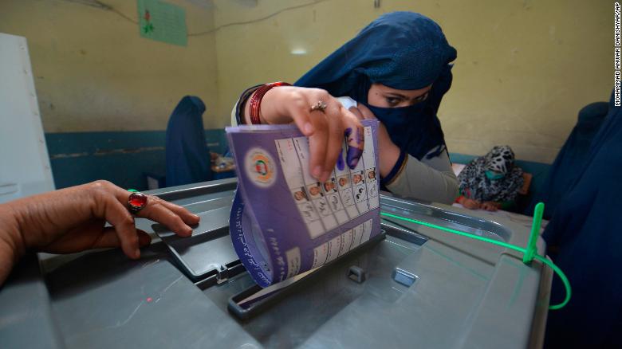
Let's figure out how wide the woman near 379,92 is. I need it in cm. Number only. 38
How long is the red bangle near 258,99 in actual size? I need it in cm. Number only. 7
Depth to the woman near 379,92, please. I need it in cm. Number only. 64
Guess how far the red bangle near 258,99 is from the lens. I need it in cm. Number only. 45
